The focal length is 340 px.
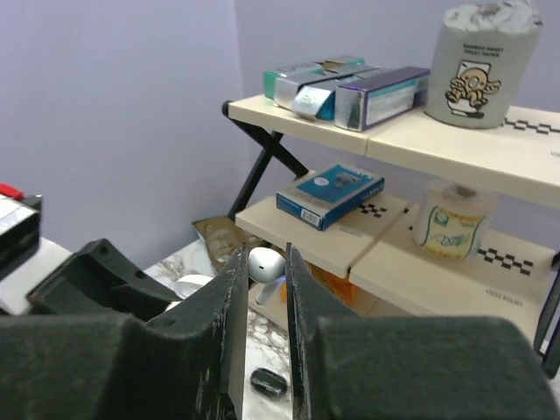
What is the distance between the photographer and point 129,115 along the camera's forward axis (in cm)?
73.1

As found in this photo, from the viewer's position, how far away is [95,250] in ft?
0.84

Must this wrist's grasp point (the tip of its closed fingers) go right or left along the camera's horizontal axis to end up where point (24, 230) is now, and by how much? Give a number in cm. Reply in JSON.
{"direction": "left", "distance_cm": 16.1}

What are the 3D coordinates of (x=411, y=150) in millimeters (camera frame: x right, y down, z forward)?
(137, -65, 363)

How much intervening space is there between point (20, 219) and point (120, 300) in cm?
9.2

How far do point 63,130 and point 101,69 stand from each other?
0.14 metres

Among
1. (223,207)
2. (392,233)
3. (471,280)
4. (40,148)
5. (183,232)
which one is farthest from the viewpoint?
(223,207)

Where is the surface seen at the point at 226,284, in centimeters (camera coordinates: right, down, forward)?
(-1.7, 2.2, 10.4)

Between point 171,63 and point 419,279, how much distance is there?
67.5cm

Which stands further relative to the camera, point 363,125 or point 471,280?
point 471,280

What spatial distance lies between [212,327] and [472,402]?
0.06 meters

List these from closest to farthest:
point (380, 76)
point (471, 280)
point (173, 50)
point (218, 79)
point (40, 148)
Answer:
point (380, 76), point (471, 280), point (40, 148), point (173, 50), point (218, 79)

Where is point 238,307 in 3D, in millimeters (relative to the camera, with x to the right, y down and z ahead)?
(-15, 33, 119)

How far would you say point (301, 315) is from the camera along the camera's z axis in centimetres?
8.0

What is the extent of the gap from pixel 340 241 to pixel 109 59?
0.56m

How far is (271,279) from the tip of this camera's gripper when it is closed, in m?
0.01

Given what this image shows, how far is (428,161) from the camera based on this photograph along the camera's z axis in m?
0.35

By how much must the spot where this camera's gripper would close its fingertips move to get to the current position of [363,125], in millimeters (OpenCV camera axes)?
(102, -121, 256)

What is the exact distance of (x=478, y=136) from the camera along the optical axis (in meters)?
0.41

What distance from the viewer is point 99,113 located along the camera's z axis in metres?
0.68

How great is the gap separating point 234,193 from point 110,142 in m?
0.41

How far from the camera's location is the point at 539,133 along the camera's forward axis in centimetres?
41.3

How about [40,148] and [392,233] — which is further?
[40,148]

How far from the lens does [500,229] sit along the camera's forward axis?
0.64 m

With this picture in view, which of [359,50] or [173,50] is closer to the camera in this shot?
[359,50]

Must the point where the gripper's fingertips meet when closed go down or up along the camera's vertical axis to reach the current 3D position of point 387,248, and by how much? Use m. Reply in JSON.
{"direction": "down", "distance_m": 0.038}

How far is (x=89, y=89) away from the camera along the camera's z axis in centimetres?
65.6
